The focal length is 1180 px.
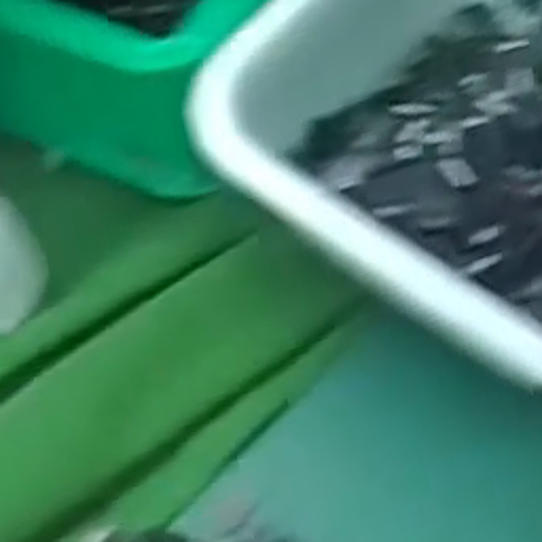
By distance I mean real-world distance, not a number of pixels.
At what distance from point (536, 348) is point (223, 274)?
0.406 feet

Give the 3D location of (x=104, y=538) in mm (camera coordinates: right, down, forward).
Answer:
(-54, 87, 383)

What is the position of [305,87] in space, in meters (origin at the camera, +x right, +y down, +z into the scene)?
(0.013, -0.067, 0.443)

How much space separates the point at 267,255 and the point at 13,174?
4.88 inches

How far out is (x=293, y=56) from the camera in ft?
1.404

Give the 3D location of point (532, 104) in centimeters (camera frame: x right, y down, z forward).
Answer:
(10.2, -6.5, 46.1)

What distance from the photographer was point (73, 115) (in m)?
0.478

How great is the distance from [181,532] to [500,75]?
0.705 feet

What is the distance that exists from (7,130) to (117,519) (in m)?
0.178

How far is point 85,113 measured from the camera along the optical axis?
475mm

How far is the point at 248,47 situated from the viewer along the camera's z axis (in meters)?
0.411

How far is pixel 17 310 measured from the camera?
0.438 m

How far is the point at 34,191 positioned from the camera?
490mm

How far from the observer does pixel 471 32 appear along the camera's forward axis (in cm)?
49.5

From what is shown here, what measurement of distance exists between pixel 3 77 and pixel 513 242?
20.8 cm

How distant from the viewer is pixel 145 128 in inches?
18.28

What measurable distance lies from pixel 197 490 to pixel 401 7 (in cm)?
20.5

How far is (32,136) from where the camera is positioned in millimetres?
486
